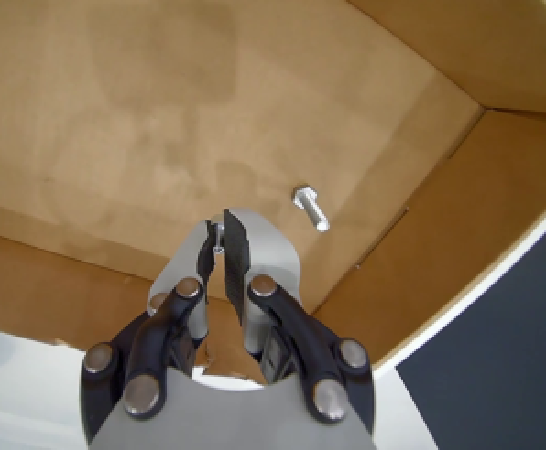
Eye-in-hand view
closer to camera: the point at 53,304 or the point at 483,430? The point at 53,304
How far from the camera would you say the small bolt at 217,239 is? About 12.3 centimetres
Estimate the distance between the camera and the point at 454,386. About 72.0 centimetres
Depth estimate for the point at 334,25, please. About 12.0 centimetres
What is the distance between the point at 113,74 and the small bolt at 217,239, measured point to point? About 9.7 centimetres
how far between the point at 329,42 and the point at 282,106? About 3.7 centimetres
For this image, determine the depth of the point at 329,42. About 12.3 centimetres
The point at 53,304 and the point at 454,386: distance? About 96.6 centimetres
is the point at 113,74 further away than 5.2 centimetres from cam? Yes
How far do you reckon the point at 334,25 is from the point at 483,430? About 94.0 centimetres
